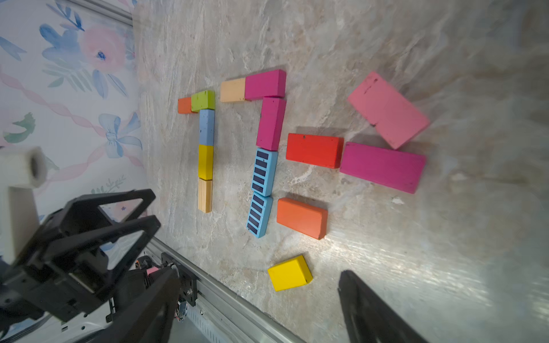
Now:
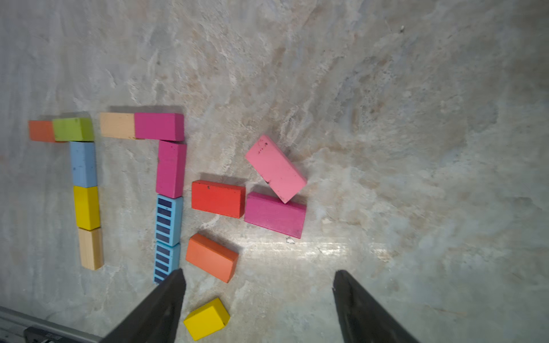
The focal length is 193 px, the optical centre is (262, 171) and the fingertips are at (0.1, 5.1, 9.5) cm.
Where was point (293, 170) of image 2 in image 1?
[411, 107]
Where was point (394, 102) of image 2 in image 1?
out of view
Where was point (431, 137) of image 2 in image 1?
out of view
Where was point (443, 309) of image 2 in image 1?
out of view
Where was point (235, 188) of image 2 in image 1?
[332, 137]
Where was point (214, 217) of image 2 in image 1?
[306, 171]
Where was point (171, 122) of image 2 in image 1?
[275, 78]
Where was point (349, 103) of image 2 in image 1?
[519, 3]
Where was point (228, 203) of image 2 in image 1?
[323, 153]
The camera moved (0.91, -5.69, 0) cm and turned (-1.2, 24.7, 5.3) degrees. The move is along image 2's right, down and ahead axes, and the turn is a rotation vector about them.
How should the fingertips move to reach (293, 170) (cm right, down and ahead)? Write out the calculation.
In image 1: (411, 107)
Lens distortion: small
Without the rotation = (411, 107) rotated by (1.2, -24.7, -5.3) degrees = (302, 107)
Disparity in y = 107 − 170 = -63 px
Pixels from centre = 107 − 171 = -64 px
Depth = (focal length × move down − pixels from centre × move ahead) / disparity = (193 × (-5.69) − (-64) × 0) / (-63) = (-1098.17 − 0) / (-63) = -1098.17 / (-63) = 17.4 cm
Right of the camera = (x − centre x) × depth / focal length = (293 − 262) × 17.4 / 193 = 2.8 cm
Down from the camera = (y − centre y) × depth / focal length = (170 − 171) × 17.4 / 193 = -0.1 cm
Offset = (right, down, depth) − fingertips = (2.8, -0.1, 17.4) − (0.1, 5.1, 9.5) = (2.7, -5.2, 7.9) cm
Between the fingers? no
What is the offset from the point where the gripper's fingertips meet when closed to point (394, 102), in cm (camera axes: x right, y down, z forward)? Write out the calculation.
In image 1: out of view, so can't triangulate
Depth ≈ 16.4 cm
Right of the camera ≈ 11.3 cm
Down from the camera ≈ -5.5 cm
Offset = (right, down, depth) − fingertips = (11.3, -5.5, 16.4) − (0.1, 5.1, 9.5) = (11.2, -10.6, 6.9) cm
Between the fingers? no
